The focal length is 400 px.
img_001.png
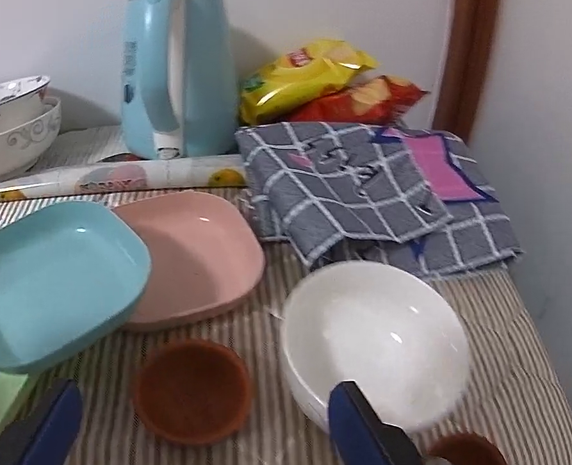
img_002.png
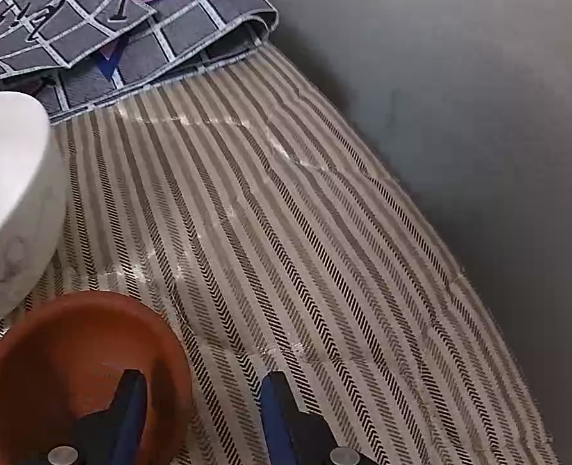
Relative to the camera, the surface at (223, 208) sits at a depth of 18.3 centimeters.
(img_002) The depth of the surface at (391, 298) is 16.1 centimeters.
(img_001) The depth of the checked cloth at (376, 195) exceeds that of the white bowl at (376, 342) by 11.7 centimeters.
